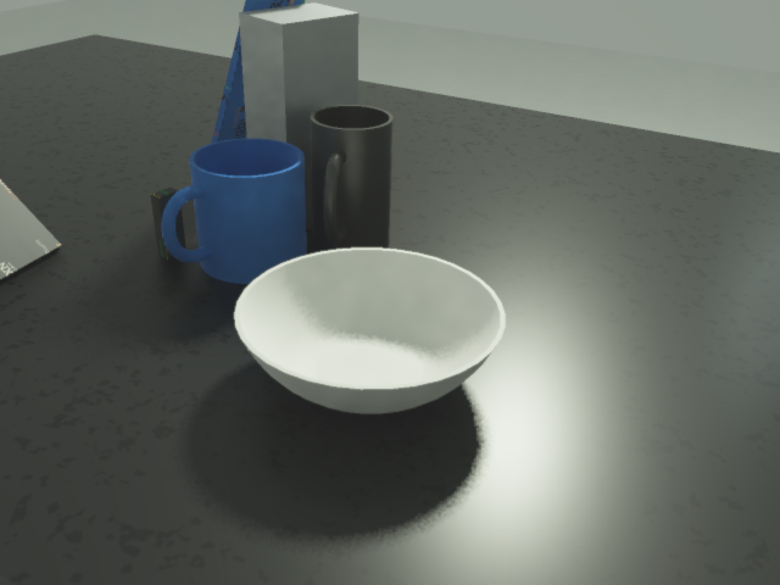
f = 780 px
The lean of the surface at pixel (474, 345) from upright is 38°.
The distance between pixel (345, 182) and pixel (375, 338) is 14 cm.
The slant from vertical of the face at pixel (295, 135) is 0°.
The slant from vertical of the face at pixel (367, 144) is 0°.
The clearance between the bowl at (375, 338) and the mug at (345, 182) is 4 cm.
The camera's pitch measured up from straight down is 60°.
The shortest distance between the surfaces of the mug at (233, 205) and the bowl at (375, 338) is 6 cm.
